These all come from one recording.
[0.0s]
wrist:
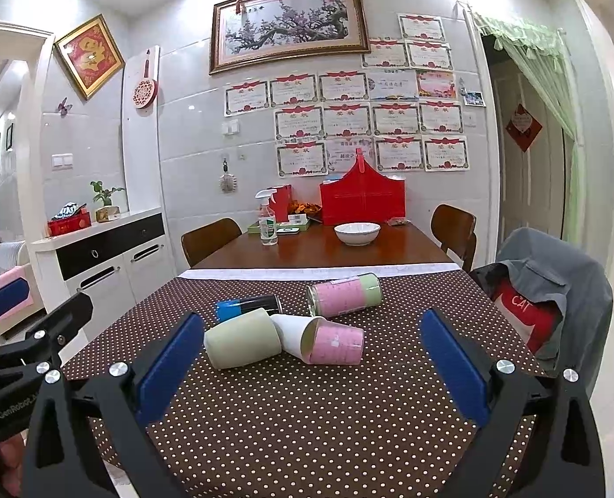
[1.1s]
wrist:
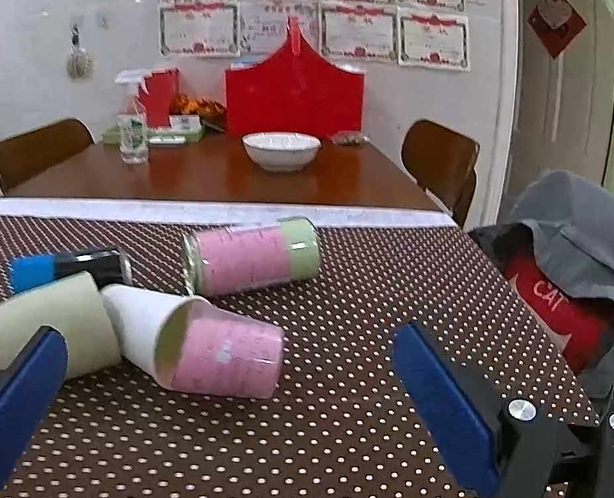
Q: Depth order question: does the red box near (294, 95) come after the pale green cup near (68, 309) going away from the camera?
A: yes
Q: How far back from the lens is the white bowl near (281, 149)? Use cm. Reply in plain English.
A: The camera is 80.4 cm from the white bowl near (281, 149).
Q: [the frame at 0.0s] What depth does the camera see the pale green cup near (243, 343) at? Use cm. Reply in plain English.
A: The pale green cup near (243, 343) sits about 36.7 cm away.
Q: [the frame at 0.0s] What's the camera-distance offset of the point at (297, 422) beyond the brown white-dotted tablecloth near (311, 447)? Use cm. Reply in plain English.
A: That's about 3.9 cm.
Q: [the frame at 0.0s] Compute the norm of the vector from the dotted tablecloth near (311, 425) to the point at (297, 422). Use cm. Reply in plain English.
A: Around 1.8 cm.
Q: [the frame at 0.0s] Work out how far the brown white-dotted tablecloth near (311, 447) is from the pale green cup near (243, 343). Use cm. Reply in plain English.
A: Roughly 17.9 cm in a straight line.
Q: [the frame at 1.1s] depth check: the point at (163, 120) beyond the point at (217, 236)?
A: yes
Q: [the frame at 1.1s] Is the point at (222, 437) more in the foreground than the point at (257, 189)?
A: yes
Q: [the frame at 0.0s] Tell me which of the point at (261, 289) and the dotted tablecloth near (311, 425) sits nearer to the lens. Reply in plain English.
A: The dotted tablecloth near (311, 425).
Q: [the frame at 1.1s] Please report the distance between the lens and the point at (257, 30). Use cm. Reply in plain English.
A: The camera is 121.3 cm from the point at (257, 30).
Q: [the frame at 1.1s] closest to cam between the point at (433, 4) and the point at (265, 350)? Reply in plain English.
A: Should be the point at (265, 350).
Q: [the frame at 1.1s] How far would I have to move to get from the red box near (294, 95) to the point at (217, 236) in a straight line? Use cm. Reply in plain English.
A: Best guess: 86.1 cm.
